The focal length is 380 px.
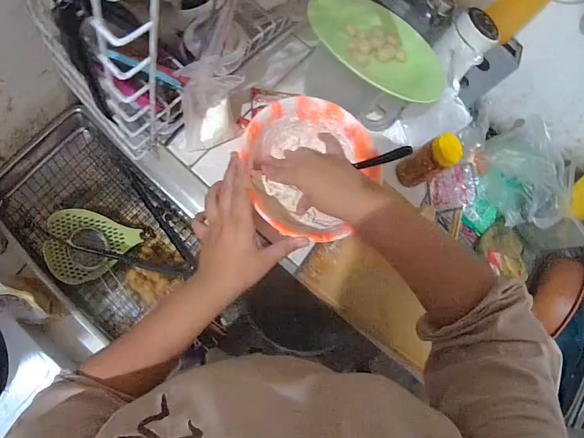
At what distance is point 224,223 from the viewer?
40.0 cm

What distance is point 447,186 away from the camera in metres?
0.583

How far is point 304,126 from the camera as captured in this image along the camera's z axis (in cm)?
51.1

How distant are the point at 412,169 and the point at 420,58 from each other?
0.539 feet

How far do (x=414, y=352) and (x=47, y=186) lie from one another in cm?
70.2

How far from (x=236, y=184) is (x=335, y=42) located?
0.654 feet

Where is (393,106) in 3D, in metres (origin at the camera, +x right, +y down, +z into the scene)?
(0.173, -0.180, 0.592)

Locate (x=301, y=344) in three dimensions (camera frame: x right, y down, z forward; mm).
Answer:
(40, 400, 1162)

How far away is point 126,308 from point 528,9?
82.9 centimetres

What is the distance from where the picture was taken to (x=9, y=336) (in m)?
0.484

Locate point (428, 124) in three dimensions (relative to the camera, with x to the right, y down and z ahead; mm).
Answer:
(214, -138, 545)

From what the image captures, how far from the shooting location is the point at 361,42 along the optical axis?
42.7cm

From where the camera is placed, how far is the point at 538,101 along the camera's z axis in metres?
0.579

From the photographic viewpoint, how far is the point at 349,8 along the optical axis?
1.468ft

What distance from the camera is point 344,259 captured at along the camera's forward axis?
1.658 ft

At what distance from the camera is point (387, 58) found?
1.453 feet
